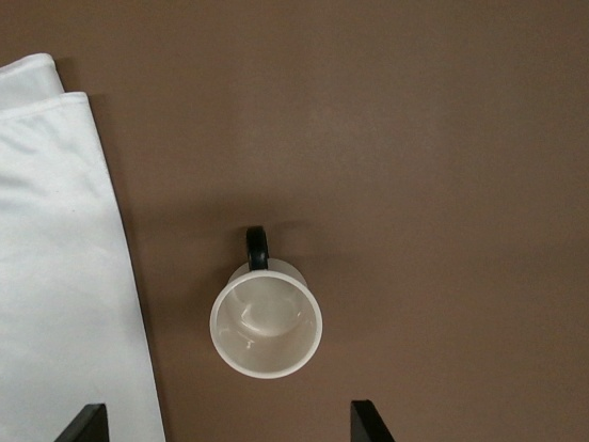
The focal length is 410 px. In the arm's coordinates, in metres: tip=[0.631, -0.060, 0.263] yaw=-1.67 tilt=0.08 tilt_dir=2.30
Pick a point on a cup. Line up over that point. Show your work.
Cup: pixel (266, 317)
Spot straight below the gripper: (258, 270)
Offset right in the picture ≈ 0.007 m
Offset up in the picture ≈ -0.050 m
Picture right, in the arm's axes = (cos(yaw), sin(yaw)) = (cos(-1.67), sin(-1.67)) = (-0.099, -0.995)
Picture up, in the arm's axes = (-sin(yaw), cos(yaw)) = (0.995, -0.099)
Move = offset right × picture right + offset up × picture up = 0.007 × (-0.099, -0.995) + (-0.050) × (0.995, -0.099) = (-0.050, -0.002) m
New position = tip + move = (0.631, -0.060) + (-0.050, -0.002) = (0.581, -0.062) m
Distance to move = √((-0.050)² + (-0.002)²) = 0.050 m
Lined up already (within 0.02 m)? 0.050 ≥ 0.02, so no
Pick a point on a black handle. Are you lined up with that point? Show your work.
Black handle: pixel (256, 239)
Spot straight below the gripper: (258, 270)
Offset right in the picture ≈ 0.001 m
Offset up in the picture ≈ 0.038 m
Picture right, in the arm's axes = (cos(yaw), sin(yaw)) = (cos(-1.67), sin(-1.67)) = (-0.099, -0.995)
Picture up, in the arm's axes = (-sin(yaw), cos(yaw)) = (0.995, -0.099)
Move = offset right × picture right + offset up × picture up = 0.001 × (-0.099, -0.995) + 0.038 × (0.995, -0.099) = (0.038, -0.005) m
New position = tip + move = (0.631, -0.060) + (0.038, -0.005) = (0.669, -0.065) m
Distance to move = √(0.038² + (-0.005)²) = 0.038 m
Lined up (within 0.02 m)? 0.038 ≥ 0.02, so no
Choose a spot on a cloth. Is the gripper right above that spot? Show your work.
Cloth: pixel (28, 322)
Spot straight below the gripper: (258, 270)
Offset right in the picture ≈ -0.251 m
Offset up in the picture ≈ -0.057 m
Picture right, in the arm's axes = (cos(yaw), sin(yaw)) = (cos(-1.67), sin(-1.67)) = (-0.099, -0.995)
Picture up, in the arm's axes = (-sin(yaw), cos(yaw)) = (0.995, -0.099)
Move = offset right × picture right + offset up × picture up = -0.251 × (-0.099, -0.995) + (-0.057) × (0.995, -0.099) = (-0.032, 0.255) m
New position = tip + move = (0.631, -0.060) + (-0.032, 0.255) = (0.599, 0.195) m
Distance to move = √((-0.032)² + 0.255²) = 0.257 m
Lined up (within 0.02 m)? 0.257 ≥ 0.02, so no
